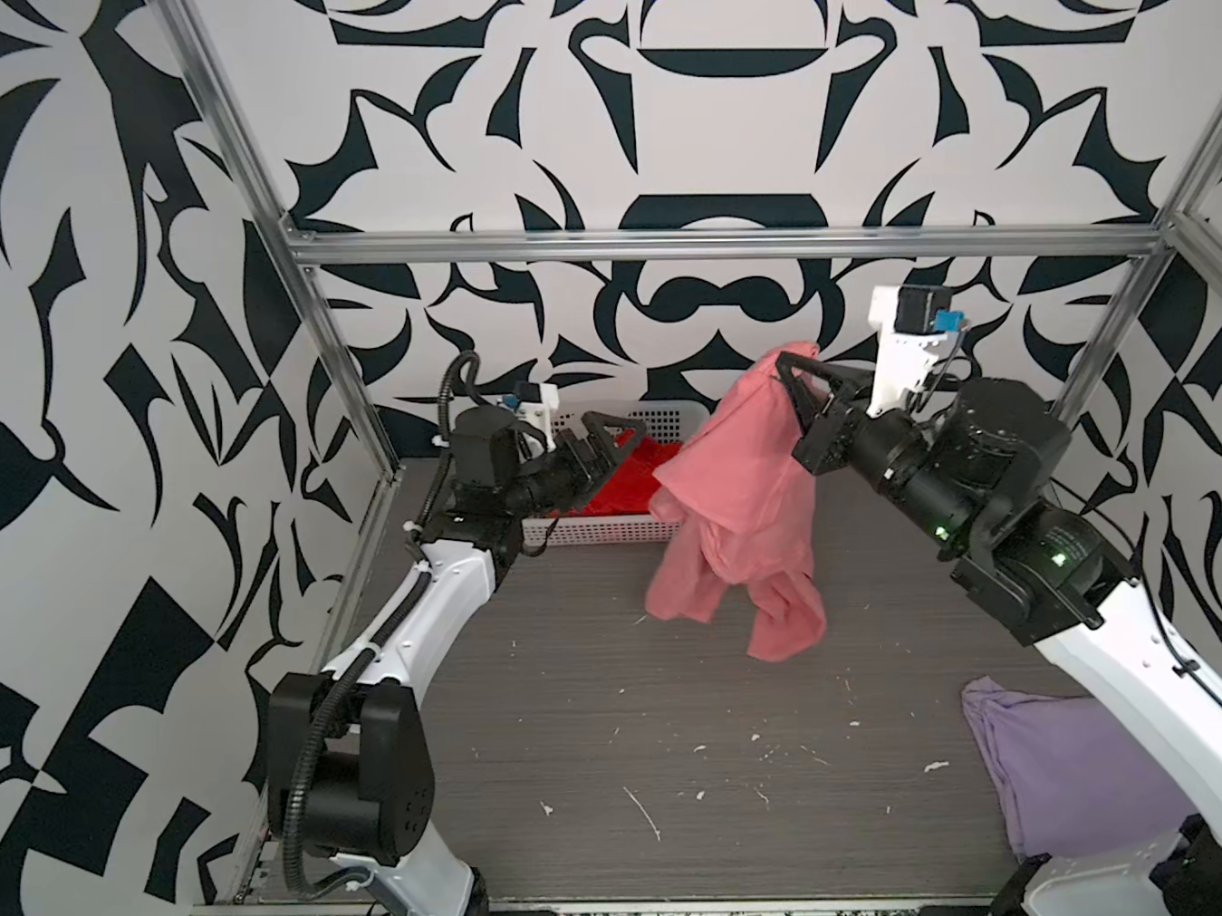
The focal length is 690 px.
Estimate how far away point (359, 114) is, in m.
0.843
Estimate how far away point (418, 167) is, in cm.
88.4
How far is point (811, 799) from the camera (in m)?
0.860
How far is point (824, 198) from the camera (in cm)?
92.2
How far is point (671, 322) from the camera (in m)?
1.078
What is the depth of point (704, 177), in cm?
90.6
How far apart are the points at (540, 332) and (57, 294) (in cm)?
58.8
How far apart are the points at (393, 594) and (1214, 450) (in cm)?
97.3
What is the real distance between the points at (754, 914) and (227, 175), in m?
1.104
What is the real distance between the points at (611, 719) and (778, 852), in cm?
26.7
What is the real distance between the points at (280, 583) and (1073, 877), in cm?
100.4
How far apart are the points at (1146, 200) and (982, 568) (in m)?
0.803
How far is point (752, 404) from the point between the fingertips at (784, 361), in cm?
5.0
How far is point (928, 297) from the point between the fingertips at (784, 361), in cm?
14.0
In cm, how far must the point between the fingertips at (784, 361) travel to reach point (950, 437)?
18.1
